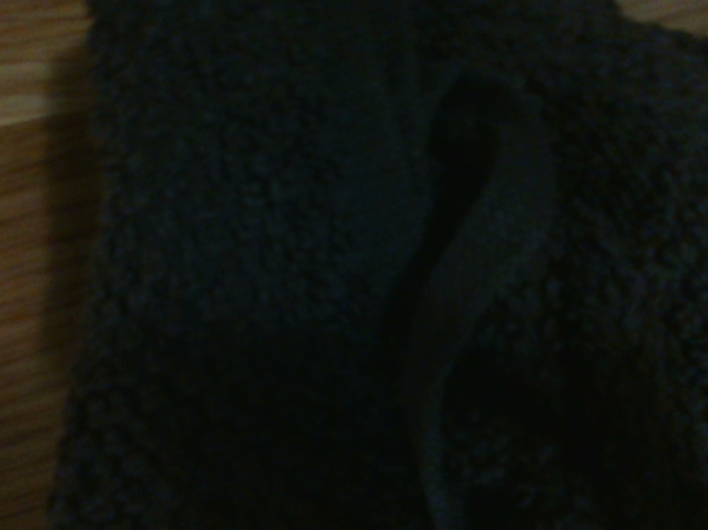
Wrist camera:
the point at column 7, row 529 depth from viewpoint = 17 centimeters
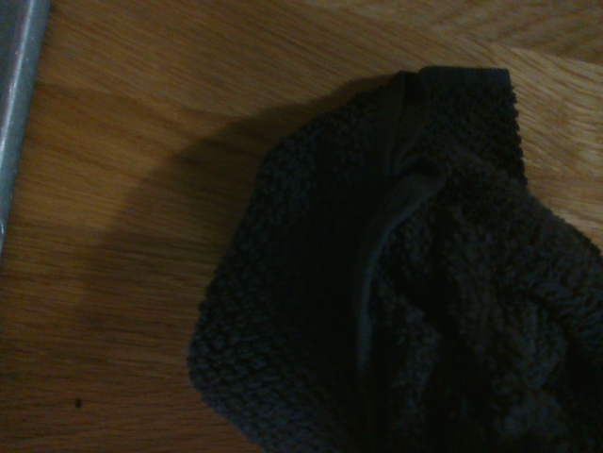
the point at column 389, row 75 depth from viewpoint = 24 centimeters
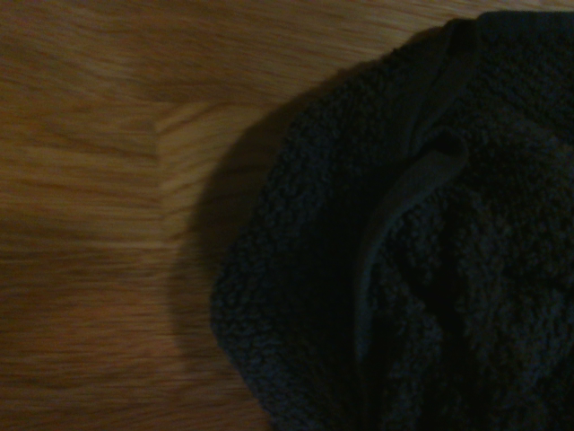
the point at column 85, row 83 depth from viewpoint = 18 centimeters
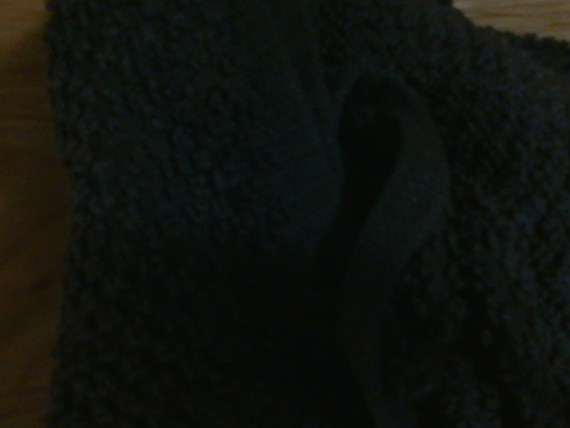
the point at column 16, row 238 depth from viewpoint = 17 centimeters
